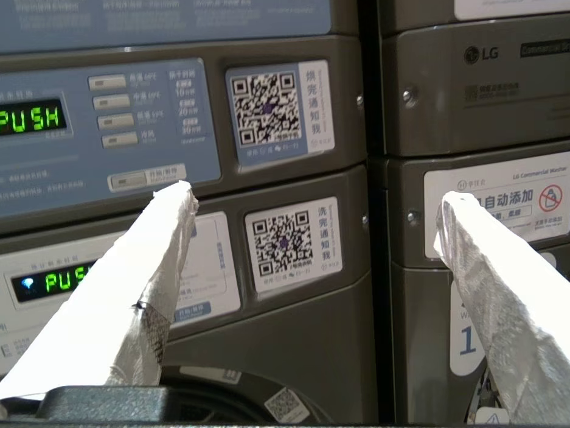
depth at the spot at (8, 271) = 32.8 cm
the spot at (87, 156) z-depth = 33.3 cm
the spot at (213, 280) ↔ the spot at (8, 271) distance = 17.6 cm
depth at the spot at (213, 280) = 40.0 cm
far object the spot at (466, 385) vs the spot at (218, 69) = The spot at (466, 385)
